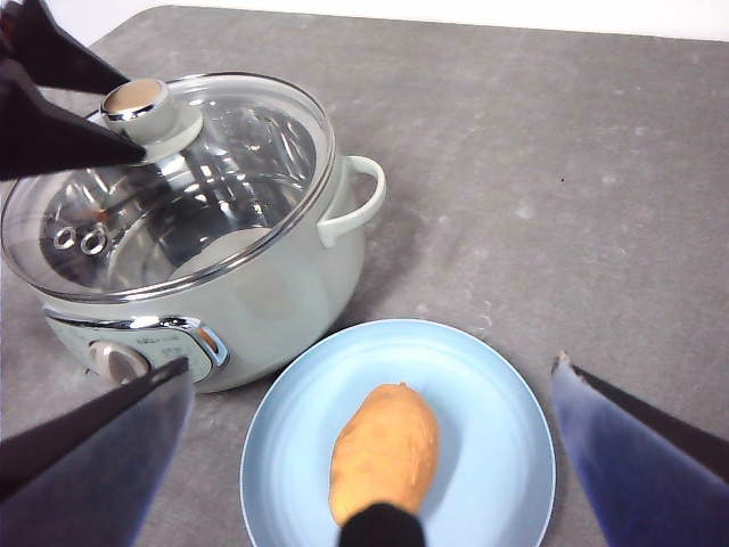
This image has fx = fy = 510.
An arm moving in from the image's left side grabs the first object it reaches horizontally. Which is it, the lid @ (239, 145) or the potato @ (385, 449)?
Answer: The lid.
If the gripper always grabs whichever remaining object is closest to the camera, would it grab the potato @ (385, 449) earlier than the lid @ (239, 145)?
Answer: Yes.
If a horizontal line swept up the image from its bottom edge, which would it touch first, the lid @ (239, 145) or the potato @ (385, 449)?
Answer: The potato.
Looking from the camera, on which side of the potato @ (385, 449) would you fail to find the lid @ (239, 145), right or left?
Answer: Right.
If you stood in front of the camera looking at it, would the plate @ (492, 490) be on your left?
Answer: Yes.
